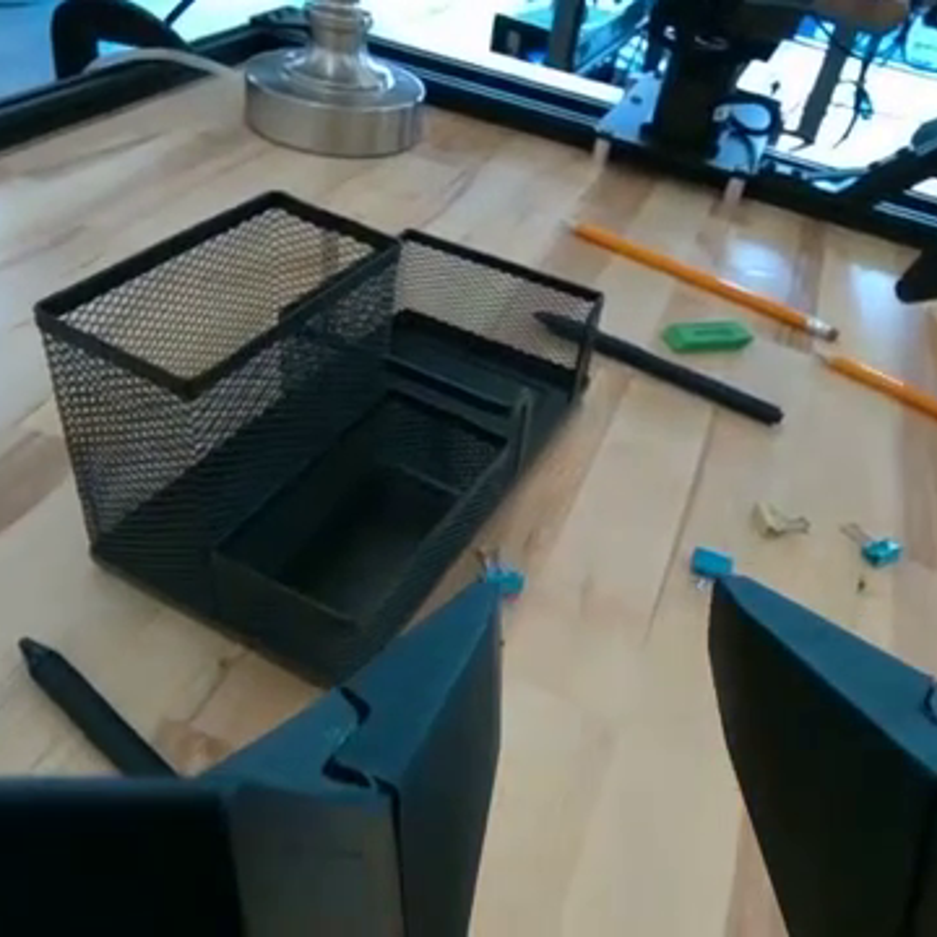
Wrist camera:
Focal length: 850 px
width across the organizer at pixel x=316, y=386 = 0.153 metres.
